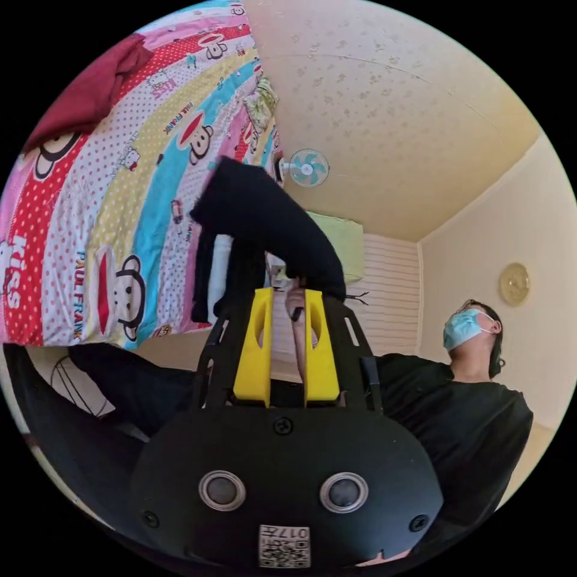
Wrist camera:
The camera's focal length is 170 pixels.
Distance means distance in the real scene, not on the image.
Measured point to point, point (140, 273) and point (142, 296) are forty-two millimetres apart.
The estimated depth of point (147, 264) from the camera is two hundred forty-five millimetres.
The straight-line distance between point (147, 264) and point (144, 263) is eight millimetres.
